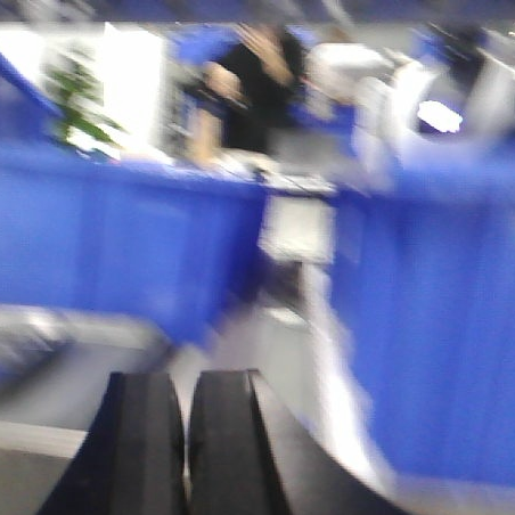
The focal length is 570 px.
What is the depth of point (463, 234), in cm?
26.5
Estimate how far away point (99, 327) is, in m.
0.521
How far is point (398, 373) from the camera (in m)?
0.293
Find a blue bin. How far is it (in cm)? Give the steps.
Pixel: (434, 295)
Endpoints: (435, 164), (435, 476)
Apparent size = 476 − 164 = 312 px
Real size ≈ 15.6 cm
Distance = focal length × real size / apparent size = 570 × 15.6 / 312 = 28.5 cm
